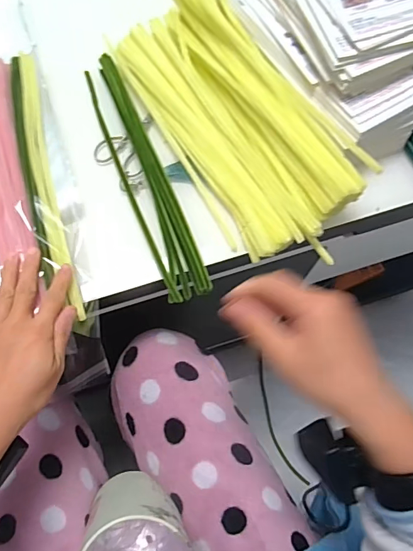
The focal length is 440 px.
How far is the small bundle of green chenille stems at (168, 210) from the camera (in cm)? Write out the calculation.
Edge pixels: (99, 59), (197, 296)
Physical size ≈ 26.3 cm
Size in the image = sqrt((197 - 99)^2 + (296 - 59)^2) = 256 px
Distance = focal length * physical size / size in the image = 440 * 26.3 / 256 = 45.2 cm
